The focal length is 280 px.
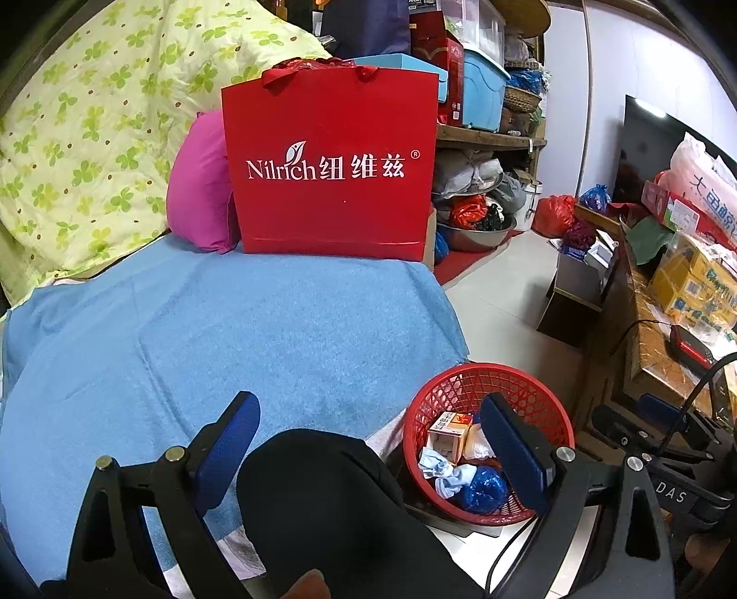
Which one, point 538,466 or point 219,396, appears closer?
point 538,466

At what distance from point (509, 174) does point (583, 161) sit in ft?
2.600

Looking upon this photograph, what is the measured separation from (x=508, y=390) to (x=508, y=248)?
1.332m

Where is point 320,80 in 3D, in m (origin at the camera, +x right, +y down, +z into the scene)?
(-0.061, -0.307, 0.269)

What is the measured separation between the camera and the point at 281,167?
0.373 metres

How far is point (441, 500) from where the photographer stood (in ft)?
0.823

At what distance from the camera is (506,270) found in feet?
4.211

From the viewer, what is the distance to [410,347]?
363 mm

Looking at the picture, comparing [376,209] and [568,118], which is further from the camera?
[568,118]

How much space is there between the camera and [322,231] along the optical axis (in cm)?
45.8

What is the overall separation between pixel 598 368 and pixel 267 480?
71.2cm

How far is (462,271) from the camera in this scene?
1.251 m

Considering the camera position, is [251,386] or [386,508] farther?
[251,386]

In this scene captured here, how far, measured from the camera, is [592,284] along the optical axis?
826 mm

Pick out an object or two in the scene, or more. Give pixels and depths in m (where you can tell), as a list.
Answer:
- green-patterned quilt (78, 129)
- red paper bag (330, 171): 0.371 m
- pink pillow (201, 184): 0.464 m
- blue towel (221, 332): 0.348 m

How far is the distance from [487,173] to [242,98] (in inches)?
46.03

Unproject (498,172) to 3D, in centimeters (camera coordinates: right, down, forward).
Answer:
(62.9, -69.6, 112.9)

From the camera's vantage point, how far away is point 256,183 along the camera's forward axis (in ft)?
1.327
